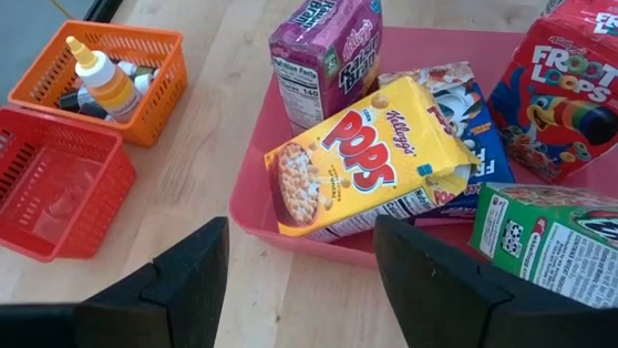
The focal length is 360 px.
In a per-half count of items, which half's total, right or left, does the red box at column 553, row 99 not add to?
left
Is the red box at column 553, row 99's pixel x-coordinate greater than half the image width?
yes
